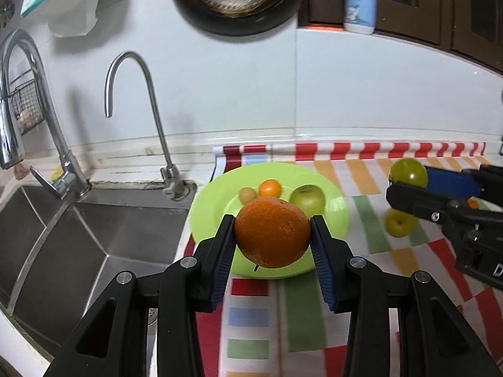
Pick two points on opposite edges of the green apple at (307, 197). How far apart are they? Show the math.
Physical size ≈ 4.9 cm
Opposite edges: (297, 188), (324, 212)
Size in the image = √((324 - 297)² + (212 - 188)²) = 36 px
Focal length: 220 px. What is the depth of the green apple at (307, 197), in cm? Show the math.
Distance = focal length · physical size / size in the image = 220 · 4.9 / 36 = 29.9 cm
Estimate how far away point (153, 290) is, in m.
0.064
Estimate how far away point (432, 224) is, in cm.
28.2
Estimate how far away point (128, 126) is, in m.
0.407
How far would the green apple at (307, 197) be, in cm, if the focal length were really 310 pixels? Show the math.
Distance = focal length · physical size / size in the image = 310 · 4.9 / 36 = 42.2 cm
